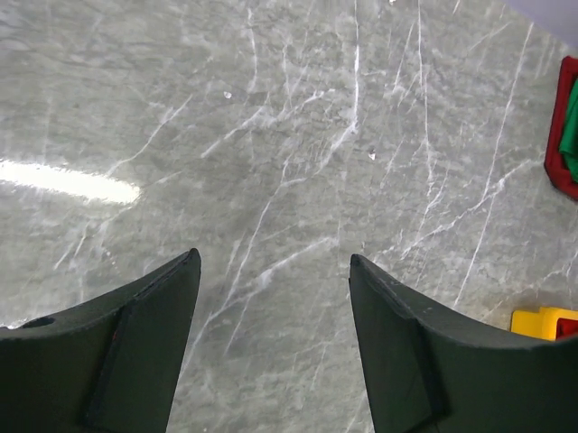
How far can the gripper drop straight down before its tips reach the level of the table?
19.0 centimetres
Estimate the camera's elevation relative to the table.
32.8 centimetres
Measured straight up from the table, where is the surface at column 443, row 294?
0.0 centimetres
